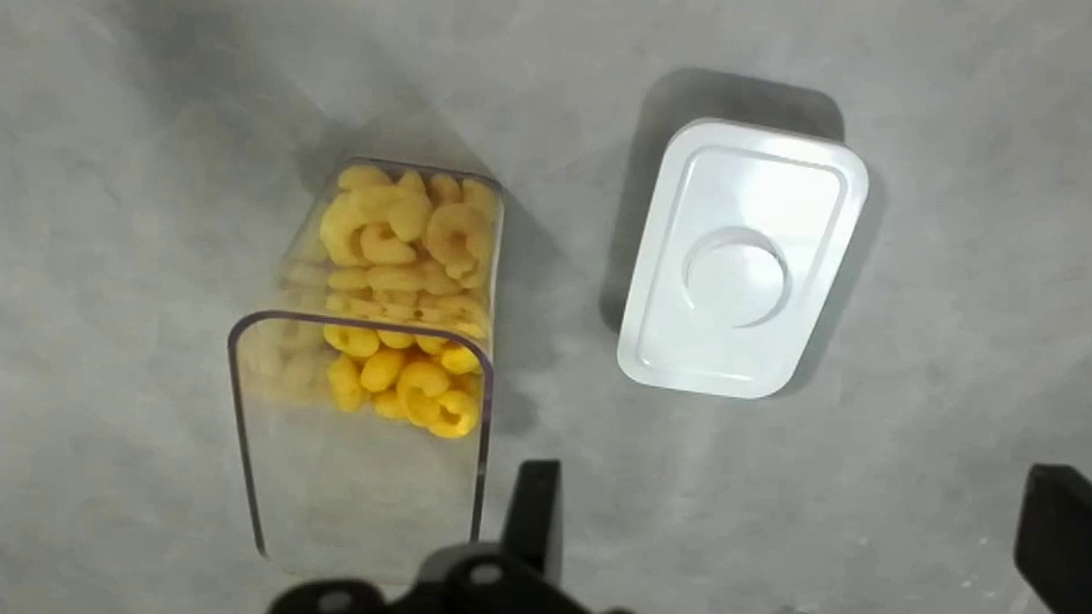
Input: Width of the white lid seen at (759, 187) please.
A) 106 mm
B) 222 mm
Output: A)
